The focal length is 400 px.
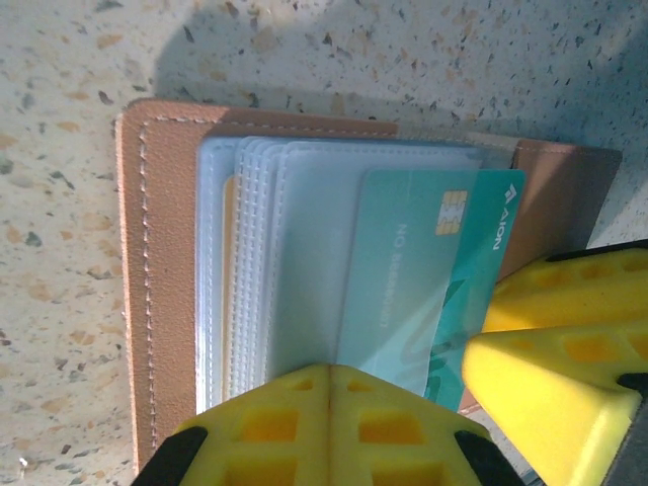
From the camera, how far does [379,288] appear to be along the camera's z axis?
3.61 inches

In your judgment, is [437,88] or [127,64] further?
[437,88]

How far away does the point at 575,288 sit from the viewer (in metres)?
0.115

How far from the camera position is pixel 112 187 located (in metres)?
0.068

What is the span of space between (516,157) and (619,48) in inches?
2.71

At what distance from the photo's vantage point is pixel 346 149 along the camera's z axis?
74 millimetres

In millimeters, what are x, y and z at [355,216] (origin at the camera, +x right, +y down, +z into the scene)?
(6, -5, 80)

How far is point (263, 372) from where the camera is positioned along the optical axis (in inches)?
3.26

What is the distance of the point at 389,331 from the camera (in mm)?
99

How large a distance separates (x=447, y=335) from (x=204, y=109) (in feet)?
0.287

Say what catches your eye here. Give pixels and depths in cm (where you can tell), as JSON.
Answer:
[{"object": "card holder", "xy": [152, 304], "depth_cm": 7.4}, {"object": "clear sleeves", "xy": [263, 263]}, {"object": "orange-edged card", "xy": [228, 243], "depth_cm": 7.2}]

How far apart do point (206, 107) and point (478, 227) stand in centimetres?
7.3

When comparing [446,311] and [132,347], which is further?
[446,311]

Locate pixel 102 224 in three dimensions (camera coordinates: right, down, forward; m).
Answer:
(-0.039, -0.003, 0.069)

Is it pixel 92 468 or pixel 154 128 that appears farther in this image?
pixel 92 468

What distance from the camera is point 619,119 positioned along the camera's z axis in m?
0.152

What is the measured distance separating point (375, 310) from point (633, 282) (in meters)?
0.075

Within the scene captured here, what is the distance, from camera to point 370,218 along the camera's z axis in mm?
83
